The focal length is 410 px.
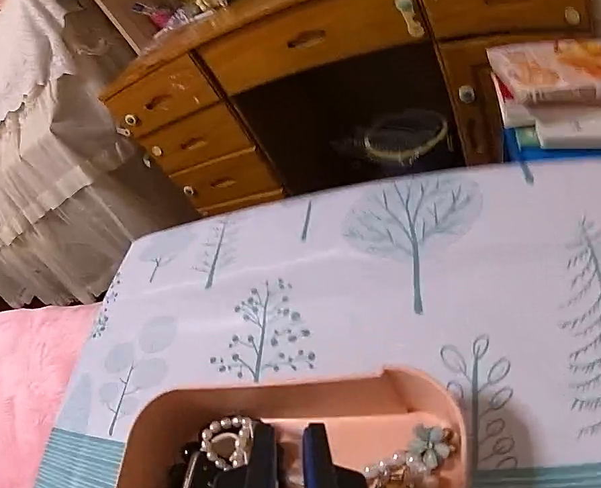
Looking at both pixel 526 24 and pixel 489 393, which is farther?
pixel 526 24

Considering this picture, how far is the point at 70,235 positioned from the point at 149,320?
1.26 meters

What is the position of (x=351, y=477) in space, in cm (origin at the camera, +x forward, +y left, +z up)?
(8.8, -1.3, -5.6)

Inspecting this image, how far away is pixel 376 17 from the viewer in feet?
2.38

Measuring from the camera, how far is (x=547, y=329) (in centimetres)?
18.3

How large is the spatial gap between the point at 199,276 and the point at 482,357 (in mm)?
233

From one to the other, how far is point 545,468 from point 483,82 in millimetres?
816

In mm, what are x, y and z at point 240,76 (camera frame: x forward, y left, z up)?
(908, 136, 400)

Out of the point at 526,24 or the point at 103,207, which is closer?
the point at 526,24

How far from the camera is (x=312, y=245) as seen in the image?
299mm

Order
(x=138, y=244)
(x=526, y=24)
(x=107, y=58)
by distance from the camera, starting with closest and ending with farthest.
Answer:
(x=138, y=244) → (x=526, y=24) → (x=107, y=58)

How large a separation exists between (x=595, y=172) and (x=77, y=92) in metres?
1.26

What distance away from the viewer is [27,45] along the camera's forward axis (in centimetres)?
95.3

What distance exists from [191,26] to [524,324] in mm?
1171

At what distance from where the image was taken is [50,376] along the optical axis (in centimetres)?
57.8

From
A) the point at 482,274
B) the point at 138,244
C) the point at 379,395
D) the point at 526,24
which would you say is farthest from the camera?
the point at 526,24

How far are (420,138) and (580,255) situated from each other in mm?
926

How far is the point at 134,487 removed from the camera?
0.18m

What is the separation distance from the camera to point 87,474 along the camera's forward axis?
24.9 centimetres

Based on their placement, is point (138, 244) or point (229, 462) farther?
point (138, 244)

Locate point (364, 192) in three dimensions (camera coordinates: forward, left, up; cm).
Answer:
(31.4, -4.9, 4.0)

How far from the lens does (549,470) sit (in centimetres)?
13.7

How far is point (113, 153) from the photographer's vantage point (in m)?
1.16
